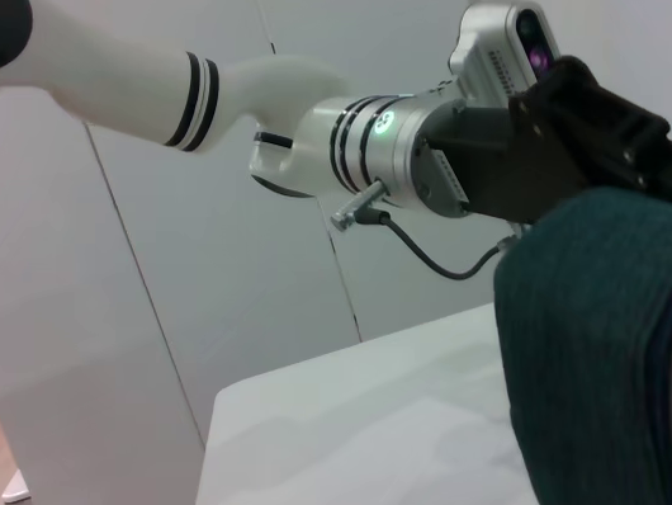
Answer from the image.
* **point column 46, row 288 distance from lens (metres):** 1.43
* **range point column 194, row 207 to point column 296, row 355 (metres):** 0.34
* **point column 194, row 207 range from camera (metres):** 1.41
